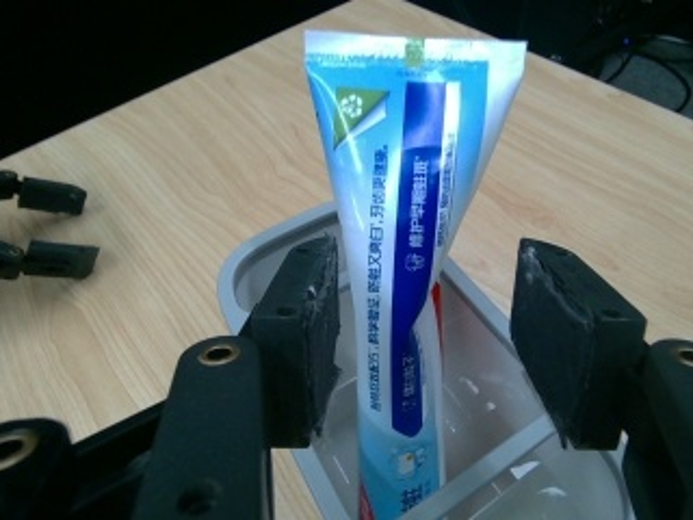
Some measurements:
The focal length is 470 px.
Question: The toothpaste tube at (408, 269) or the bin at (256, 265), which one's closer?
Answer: The toothpaste tube.

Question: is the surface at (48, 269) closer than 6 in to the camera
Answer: No.

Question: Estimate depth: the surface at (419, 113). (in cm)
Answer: 12.2 cm.

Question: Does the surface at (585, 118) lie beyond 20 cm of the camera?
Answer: Yes.

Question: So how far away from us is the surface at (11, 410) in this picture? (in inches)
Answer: 11.1 in.

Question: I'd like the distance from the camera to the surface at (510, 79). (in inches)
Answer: 4.7 in.

